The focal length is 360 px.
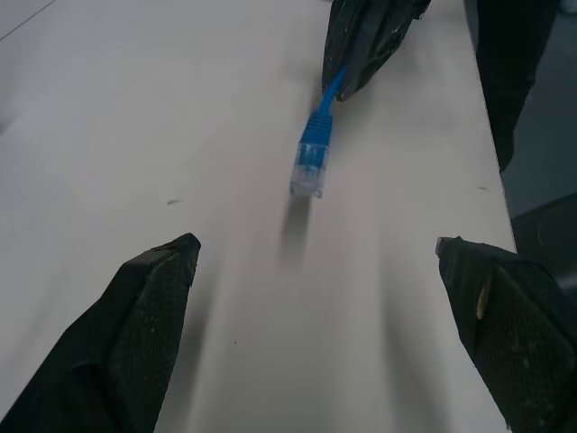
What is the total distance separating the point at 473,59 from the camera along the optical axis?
0.840 ft

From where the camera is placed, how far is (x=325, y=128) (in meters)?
0.149

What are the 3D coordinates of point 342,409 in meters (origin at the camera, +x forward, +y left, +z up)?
(0.129, -0.020, -0.070)

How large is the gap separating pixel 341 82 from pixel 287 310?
4.06 inches

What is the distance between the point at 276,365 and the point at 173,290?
7.1 centimetres

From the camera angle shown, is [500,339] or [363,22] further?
[363,22]

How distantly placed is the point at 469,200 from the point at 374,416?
11.6 cm

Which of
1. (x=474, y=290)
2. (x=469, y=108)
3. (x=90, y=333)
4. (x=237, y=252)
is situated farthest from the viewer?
(x=469, y=108)

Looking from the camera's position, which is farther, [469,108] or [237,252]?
[469,108]

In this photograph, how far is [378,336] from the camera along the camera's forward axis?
0.470ft

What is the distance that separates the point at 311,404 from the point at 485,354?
74 mm

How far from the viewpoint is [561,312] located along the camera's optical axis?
61mm

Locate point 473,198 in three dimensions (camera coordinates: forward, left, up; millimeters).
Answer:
(184, -96, 10)

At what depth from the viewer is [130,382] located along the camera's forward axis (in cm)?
6.2

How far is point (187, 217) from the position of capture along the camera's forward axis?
18.1 centimetres

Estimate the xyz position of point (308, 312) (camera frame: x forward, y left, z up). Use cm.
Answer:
(15.0, -0.9, -4.0)

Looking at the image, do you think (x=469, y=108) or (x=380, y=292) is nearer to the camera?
(x=380, y=292)

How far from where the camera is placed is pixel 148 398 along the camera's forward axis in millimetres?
68

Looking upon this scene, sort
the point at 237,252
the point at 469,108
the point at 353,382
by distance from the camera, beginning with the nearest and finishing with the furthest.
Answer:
the point at 353,382 < the point at 237,252 < the point at 469,108

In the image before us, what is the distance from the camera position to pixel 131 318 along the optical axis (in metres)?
0.064

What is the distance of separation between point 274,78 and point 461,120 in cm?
12.6

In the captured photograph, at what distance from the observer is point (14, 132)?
23.0cm

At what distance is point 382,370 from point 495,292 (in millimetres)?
76
